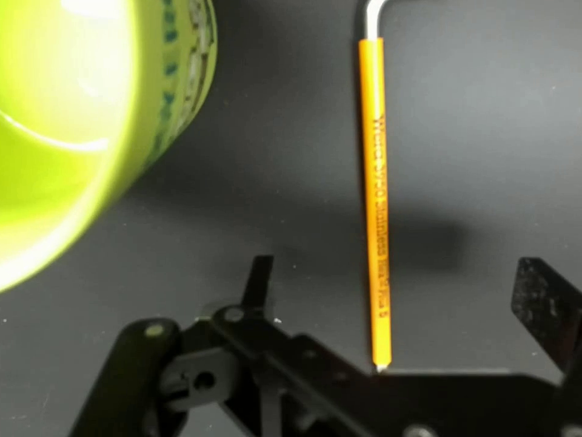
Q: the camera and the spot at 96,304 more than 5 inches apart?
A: Yes
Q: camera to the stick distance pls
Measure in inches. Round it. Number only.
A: 7
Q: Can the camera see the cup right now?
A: Yes
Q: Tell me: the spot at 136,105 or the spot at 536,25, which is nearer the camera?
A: spot at 136,105
